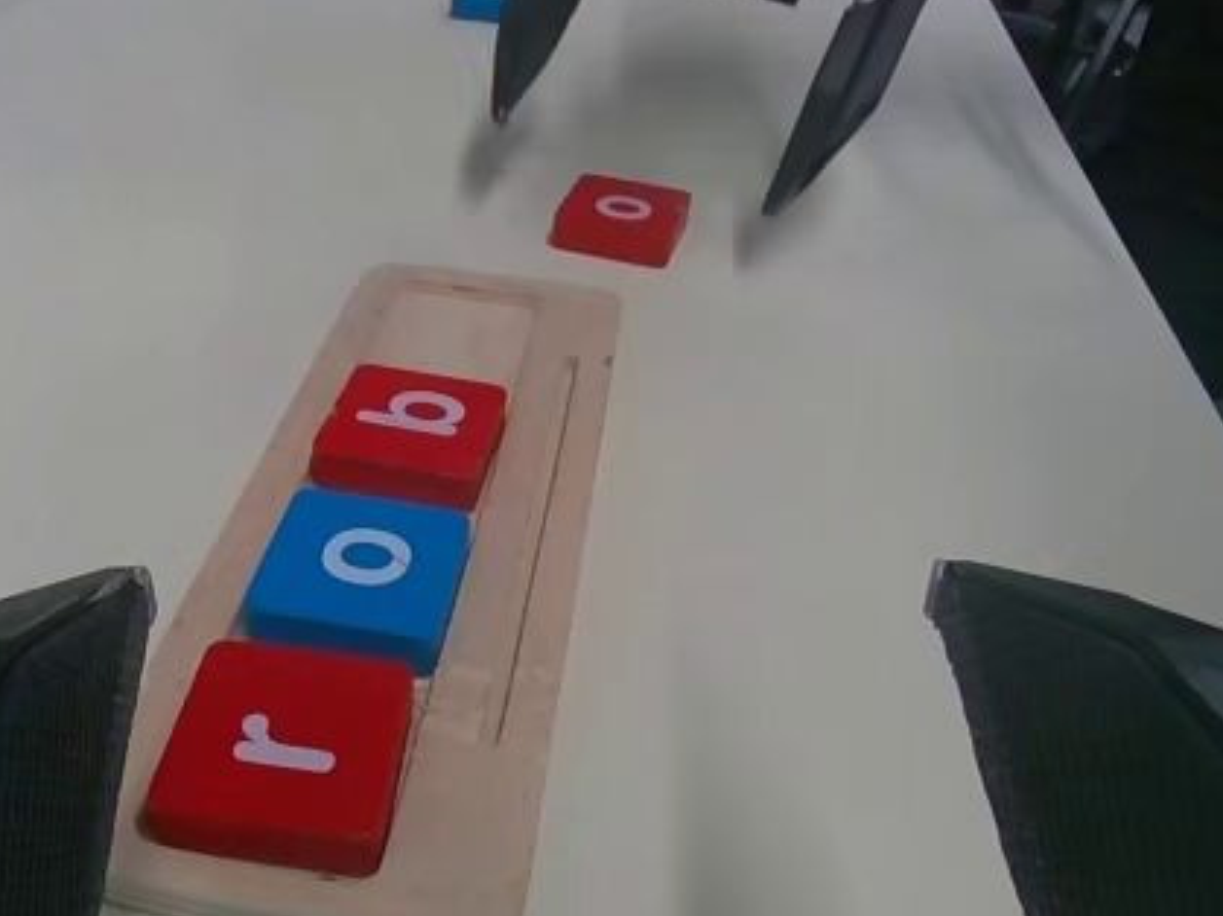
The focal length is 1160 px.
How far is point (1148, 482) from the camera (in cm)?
23.3
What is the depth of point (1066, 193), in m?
0.344
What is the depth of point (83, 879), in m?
0.085
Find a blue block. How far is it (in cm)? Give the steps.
Position in the image: (357, 570)
Endpoints: (264, 554), (455, 597)
Size in the image = sqrt((455 - 264)^2 + (597 - 554)^2) = 196 px
True size: about 3.1 cm
Distance from the camera = focal length * true size / size in the image = 1160 * 3.1 / 196 = 18.3 cm
